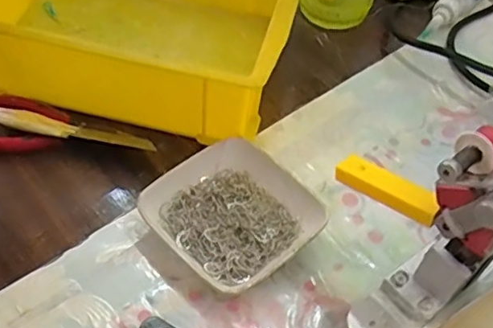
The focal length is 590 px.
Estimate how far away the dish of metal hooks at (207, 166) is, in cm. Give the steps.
Edge pixels: (180, 163), (282, 265)
True size ≈ 9.5 cm
Apparent size = sqrt((282 - 180)^2 + (265 - 163)^2) = 144 px
Distance = focal length * true size / apparent size = 590 * 9.5 / 144 = 38.9 cm
